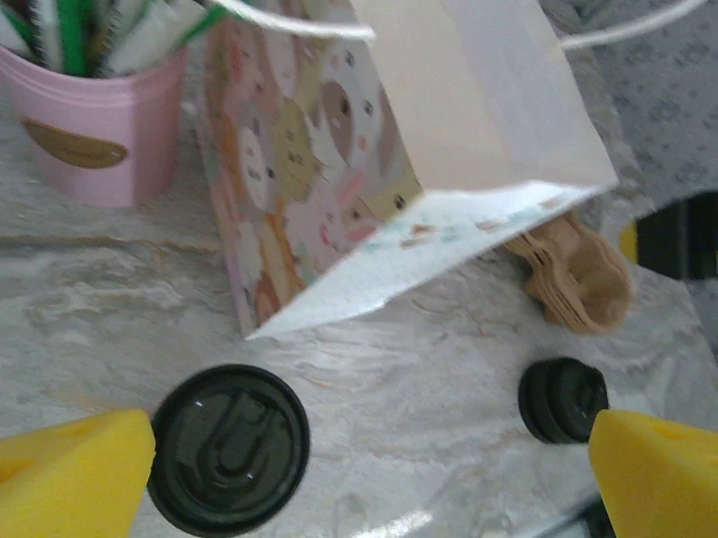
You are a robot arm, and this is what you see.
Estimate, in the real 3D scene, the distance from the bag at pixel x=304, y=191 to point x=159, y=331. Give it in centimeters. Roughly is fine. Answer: ~20 cm.
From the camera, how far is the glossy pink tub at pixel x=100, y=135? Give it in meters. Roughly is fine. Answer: ~0.26 m.
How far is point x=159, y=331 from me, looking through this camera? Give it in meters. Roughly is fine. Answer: ~0.34 m.
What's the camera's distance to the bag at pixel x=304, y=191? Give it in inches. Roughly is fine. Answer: ~8 in.
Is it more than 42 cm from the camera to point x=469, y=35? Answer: Nope.
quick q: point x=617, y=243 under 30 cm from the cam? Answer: Nope.
